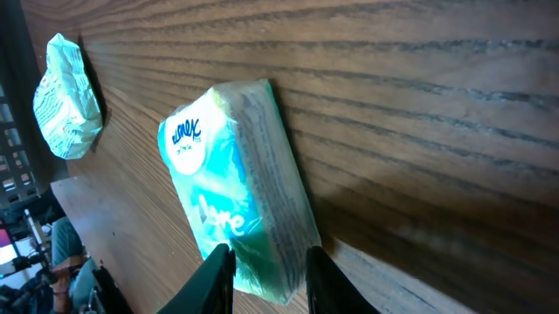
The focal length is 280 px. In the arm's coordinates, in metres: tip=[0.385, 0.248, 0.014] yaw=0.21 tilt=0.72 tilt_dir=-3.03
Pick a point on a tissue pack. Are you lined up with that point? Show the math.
Tissue pack: pixel (236, 197)
Going straight down, the gripper lands at: (276, 259)
Error right in the picture ≈ -0.013 m
Error up in the picture ≈ 0.021 m
Picture right, in the arm's axes = (cos(yaw), sin(yaw)) = (cos(0.21), sin(0.21)) = (0.978, 0.208)
Picture up, in the arm's axes = (-sin(yaw), cos(yaw)) = (-0.208, 0.978)
Move = error right × picture right + error up × picture up = -0.013 × (0.978, 0.208) + 0.021 × (-0.208, 0.978) = (-0.017, 0.018) m
Target = tip + move = (0.385, 0.248) + (-0.017, 0.018) = (0.368, 0.266) m
Distance to move = √((-0.017)² + 0.018²) = 0.025 m
Lined up (within 0.02 m)? 0.025 ≥ 0.02, so no
